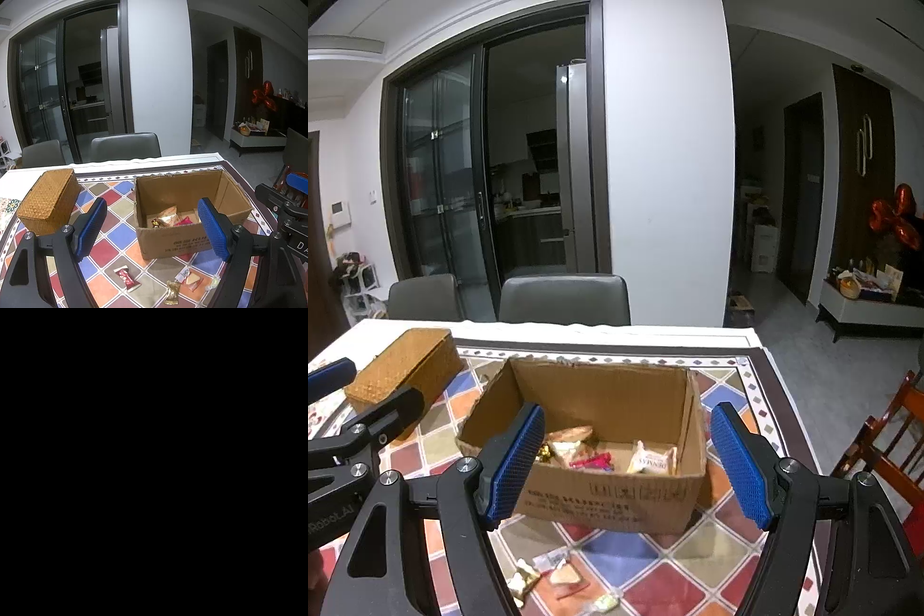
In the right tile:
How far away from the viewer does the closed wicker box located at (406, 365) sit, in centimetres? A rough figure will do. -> 44 cm
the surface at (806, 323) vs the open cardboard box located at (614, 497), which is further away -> the surface at (806, 323)
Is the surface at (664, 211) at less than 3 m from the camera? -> yes
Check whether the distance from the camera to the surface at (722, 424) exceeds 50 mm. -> yes
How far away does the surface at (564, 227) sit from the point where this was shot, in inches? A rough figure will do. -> 65 in
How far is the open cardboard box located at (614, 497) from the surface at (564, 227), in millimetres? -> 1604 mm
